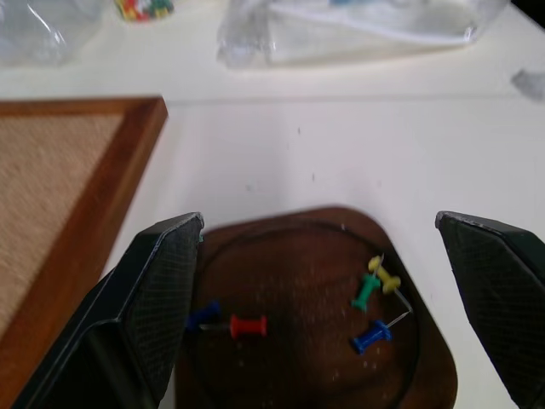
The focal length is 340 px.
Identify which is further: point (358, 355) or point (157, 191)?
point (157, 191)

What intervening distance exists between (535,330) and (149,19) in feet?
1.337

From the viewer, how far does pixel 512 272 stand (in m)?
0.068

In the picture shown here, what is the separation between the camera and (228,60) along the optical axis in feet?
0.936

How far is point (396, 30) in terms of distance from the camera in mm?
284

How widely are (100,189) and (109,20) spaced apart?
262mm

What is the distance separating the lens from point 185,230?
0.295ft

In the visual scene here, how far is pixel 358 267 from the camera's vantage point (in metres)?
0.156

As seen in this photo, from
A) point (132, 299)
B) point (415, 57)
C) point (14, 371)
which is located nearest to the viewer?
point (132, 299)

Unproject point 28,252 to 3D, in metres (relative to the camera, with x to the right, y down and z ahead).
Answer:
(-0.113, 0.023, 0.156)

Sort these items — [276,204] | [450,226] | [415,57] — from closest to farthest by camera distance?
1. [450,226]
2. [276,204]
3. [415,57]

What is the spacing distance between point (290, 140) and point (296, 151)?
0.46 inches

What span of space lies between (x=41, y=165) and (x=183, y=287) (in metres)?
0.163

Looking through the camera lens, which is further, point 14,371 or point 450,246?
point 14,371

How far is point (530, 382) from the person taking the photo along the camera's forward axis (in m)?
0.067

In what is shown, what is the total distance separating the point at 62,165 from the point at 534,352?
22.3 cm

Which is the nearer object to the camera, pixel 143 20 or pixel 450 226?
pixel 450 226

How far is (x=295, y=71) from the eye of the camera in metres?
0.270

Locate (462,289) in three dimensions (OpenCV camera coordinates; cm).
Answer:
(5.2, 2.3, 8.9)

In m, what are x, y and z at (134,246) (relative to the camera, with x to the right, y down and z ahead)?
(-0.029, 0.009, 0.072)

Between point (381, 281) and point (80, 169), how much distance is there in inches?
6.85

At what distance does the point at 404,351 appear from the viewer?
0.427 feet

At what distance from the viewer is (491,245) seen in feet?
0.248
